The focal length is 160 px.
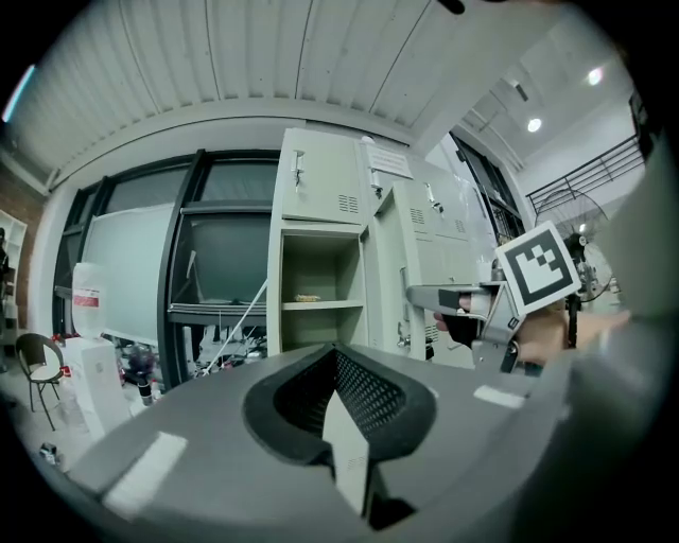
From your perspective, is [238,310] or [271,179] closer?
[238,310]

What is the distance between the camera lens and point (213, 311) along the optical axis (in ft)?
2.97

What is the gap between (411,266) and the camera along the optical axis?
22.6 centimetres

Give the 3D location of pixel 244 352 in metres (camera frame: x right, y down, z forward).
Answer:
(-0.690, 0.610, 1.009)

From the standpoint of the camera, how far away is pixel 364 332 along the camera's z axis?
47.9cm

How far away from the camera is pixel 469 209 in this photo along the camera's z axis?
2.755 feet

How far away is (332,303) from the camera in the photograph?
1.598 feet

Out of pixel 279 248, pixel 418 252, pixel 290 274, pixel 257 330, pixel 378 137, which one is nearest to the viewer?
pixel 279 248

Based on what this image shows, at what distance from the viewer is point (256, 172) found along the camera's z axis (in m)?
1.34

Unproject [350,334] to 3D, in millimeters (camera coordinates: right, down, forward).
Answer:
(52, 266, 632)

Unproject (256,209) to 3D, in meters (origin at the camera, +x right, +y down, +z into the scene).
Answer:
(-0.634, -0.474, 1.120)

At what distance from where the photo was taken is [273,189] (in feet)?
4.42

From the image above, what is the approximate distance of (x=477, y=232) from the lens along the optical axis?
830 millimetres

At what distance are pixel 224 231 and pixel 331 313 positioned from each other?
1102mm

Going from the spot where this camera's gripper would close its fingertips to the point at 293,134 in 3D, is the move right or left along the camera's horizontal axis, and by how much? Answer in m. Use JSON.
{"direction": "left", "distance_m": 0.184}

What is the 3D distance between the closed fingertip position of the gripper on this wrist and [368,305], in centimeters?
36.4

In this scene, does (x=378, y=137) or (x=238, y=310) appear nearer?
(x=238, y=310)

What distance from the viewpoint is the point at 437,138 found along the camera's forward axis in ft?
3.90

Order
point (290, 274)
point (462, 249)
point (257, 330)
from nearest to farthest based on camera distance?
point (462, 249) → point (290, 274) → point (257, 330)

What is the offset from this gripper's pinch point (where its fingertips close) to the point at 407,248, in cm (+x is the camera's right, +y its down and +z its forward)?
(9.9, -8.7, 12.3)

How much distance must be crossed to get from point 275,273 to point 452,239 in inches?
28.49

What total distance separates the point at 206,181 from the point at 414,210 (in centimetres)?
184.1

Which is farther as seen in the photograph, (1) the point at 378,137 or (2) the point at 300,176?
(1) the point at 378,137

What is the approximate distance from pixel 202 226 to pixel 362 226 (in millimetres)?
1382

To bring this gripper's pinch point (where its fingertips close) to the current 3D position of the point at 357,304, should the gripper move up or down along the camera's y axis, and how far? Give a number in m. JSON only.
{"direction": "down", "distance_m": 0.055}

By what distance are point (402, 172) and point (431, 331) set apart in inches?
26.32

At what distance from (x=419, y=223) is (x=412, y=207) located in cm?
7.2
